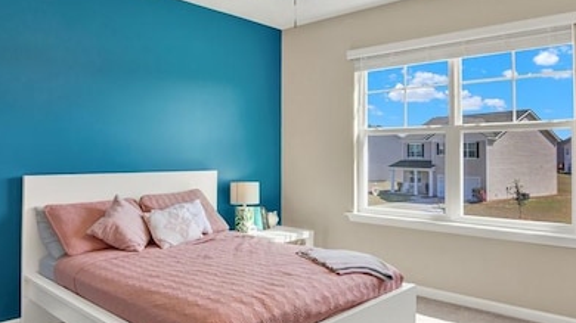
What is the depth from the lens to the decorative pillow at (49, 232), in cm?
315.4
